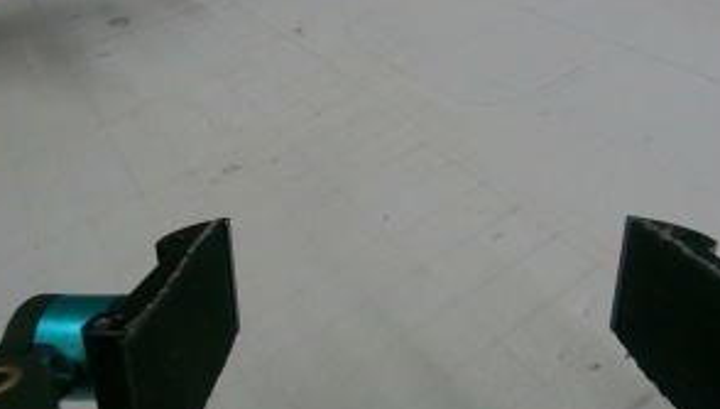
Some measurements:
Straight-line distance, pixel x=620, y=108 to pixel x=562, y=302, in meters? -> 0.118 m.
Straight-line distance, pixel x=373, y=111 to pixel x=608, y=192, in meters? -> 0.120 m.
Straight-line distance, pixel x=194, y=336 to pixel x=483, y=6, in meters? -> 0.317 m.
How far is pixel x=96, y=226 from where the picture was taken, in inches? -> 9.2 in.
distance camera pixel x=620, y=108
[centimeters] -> 24.2 cm.
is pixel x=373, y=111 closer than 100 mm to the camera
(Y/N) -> N.
